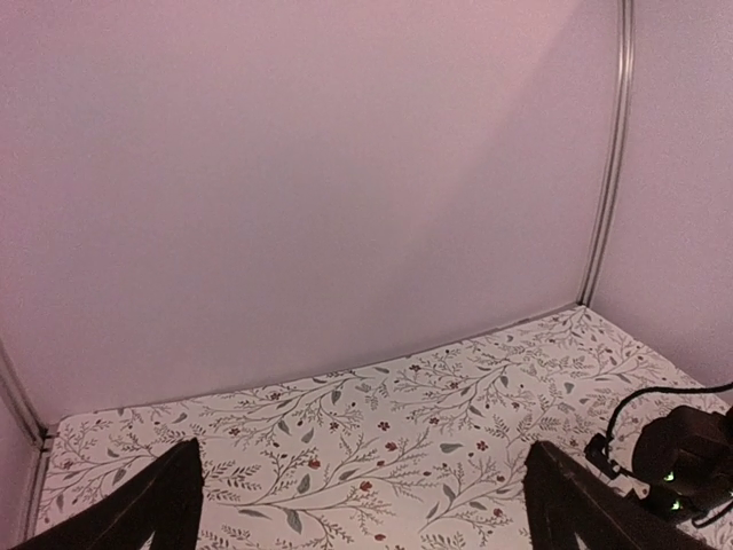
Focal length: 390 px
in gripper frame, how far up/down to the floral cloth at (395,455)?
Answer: Down: 34.1 cm
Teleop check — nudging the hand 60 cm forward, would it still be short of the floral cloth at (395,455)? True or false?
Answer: False
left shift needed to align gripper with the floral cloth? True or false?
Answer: False
